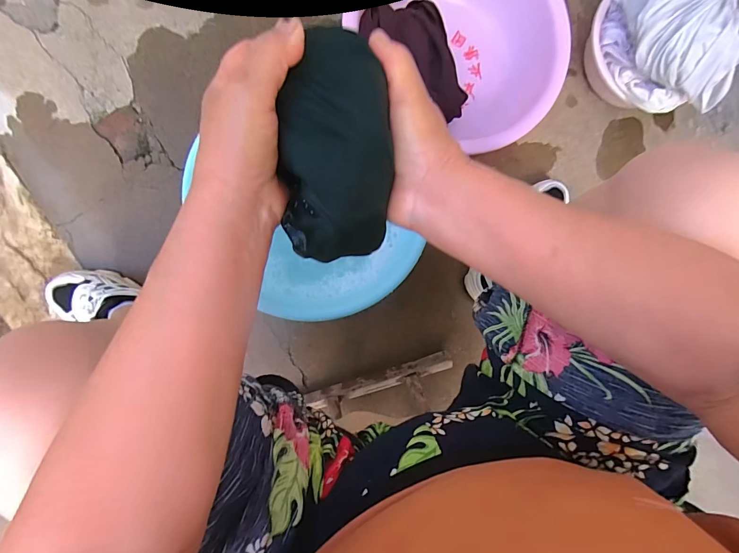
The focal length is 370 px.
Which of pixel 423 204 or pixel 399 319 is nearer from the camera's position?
pixel 423 204

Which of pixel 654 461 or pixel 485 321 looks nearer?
pixel 654 461

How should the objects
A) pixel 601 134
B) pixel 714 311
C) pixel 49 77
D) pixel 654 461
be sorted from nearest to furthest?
pixel 714 311, pixel 654 461, pixel 49 77, pixel 601 134

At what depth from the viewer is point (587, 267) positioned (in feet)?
0.672

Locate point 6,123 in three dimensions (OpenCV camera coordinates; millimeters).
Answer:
(-573, -242, 589)

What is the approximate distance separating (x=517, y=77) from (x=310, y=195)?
1.870 feet

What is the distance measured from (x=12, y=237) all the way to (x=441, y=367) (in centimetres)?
78.2

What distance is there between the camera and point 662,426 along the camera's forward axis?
0.876 feet

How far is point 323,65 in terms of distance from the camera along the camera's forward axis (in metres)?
0.204

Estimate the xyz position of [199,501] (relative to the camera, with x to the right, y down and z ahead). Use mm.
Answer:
(-89, 118, 195)

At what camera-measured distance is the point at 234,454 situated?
10.33 inches

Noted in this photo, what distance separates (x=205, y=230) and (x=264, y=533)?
21.6 centimetres

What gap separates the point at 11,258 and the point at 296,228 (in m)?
0.723

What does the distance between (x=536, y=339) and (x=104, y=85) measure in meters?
0.724

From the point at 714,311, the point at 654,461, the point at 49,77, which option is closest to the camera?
the point at 714,311

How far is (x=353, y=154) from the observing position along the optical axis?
20.2 cm

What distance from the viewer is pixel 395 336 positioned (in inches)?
26.62

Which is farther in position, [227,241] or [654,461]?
[654,461]

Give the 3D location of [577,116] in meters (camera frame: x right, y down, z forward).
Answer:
(0.384, -0.296, 0.689)

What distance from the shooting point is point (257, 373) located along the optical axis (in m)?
0.652

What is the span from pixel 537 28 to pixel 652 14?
150mm

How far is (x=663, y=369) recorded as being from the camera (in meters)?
0.214

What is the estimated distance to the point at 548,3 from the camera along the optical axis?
0.565 meters
